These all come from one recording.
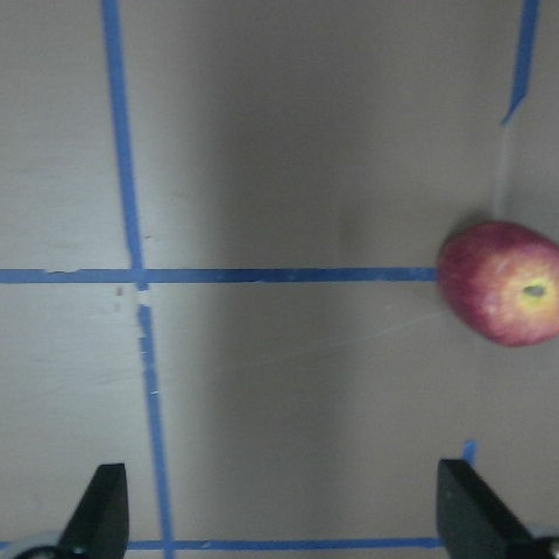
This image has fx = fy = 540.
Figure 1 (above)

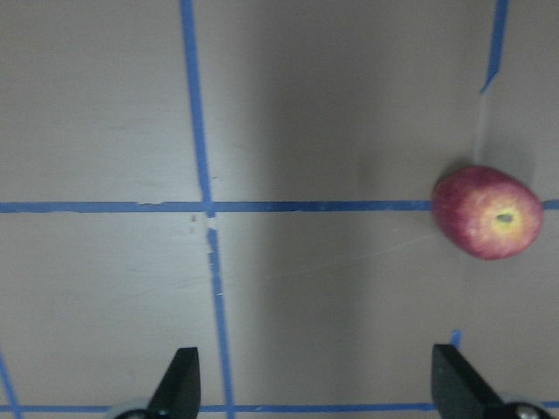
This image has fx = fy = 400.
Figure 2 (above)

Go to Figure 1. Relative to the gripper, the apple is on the right.
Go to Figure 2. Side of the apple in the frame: right.
